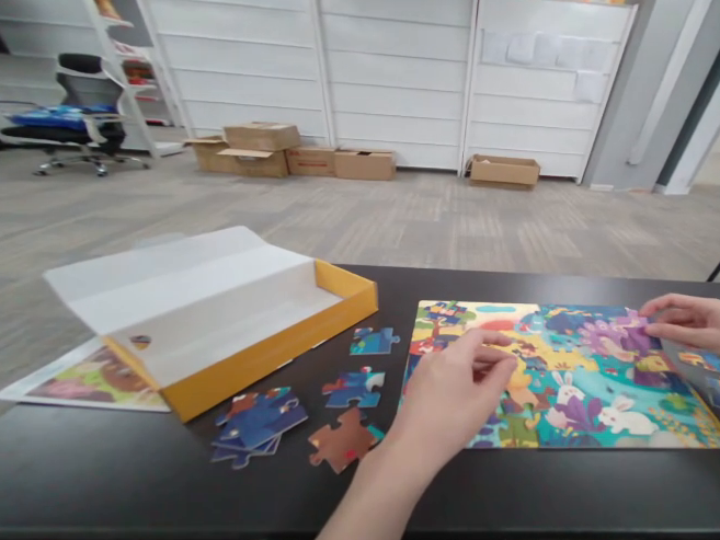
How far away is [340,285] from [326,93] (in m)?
2.840

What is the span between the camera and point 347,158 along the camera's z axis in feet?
9.106

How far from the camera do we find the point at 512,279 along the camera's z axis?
61.27 inches

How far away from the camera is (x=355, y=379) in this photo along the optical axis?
0.390 meters

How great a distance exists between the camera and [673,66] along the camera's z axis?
162.2 centimetres

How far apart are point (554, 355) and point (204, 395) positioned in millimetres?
345

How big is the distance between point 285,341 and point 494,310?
255 millimetres

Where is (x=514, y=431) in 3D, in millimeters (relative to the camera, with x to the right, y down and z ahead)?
(137, 193, 302)

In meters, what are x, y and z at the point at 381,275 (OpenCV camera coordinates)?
(0.102, 0.035, 1.593)

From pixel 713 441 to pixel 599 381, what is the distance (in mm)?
110

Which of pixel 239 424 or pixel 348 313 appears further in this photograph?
pixel 348 313

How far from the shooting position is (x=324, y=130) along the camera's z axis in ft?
9.577

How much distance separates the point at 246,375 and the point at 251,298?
0.125m

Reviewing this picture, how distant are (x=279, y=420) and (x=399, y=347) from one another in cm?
13.6

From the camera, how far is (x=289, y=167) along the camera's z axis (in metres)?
2.953

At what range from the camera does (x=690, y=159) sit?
2.138m

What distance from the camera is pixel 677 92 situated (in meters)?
1.775

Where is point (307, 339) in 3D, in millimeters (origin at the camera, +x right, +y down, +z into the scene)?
(-50, 97, 427)

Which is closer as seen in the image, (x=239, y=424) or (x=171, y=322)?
(x=239, y=424)

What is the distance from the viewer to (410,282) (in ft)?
5.169
